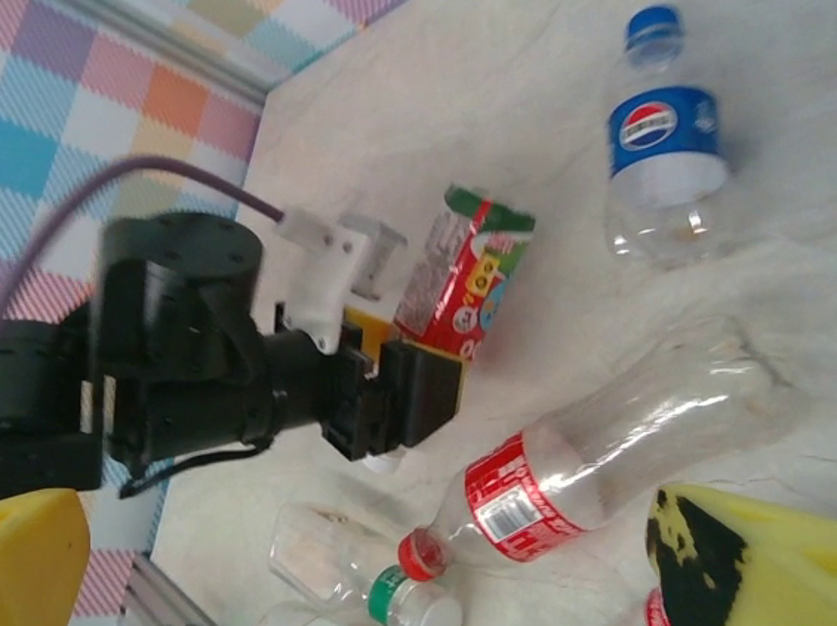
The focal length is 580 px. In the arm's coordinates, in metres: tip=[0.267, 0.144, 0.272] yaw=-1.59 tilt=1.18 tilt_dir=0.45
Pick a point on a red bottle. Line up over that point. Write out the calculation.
Red bottle: pixel (523, 500)
Where the gripper would land: (834, 577)
Error right in the image ≈ -0.106 m
Error up in the image ≈ 0.039 m
Image right, in the arm's axes = (cos(yaw), sin(yaw)) = (cos(-1.59), sin(-1.59)) = (-0.019, -1.000)
Image up, in the arm's axes = (-sin(yaw), cos(yaw)) = (1.000, -0.019)
Move = error right · image right + error up · image up = -0.106 · (-0.019, -1.000) + 0.039 · (1.000, -0.019) = (0.041, 0.105) m
Target = tip + move = (0.267, 0.144) + (0.041, 0.105) = (0.308, 0.249) m
Length of the move = √(0.041² + 0.105²) = 0.113 m
Lined up before moving (within 0.02 m)? 0.113 ≥ 0.02, so no
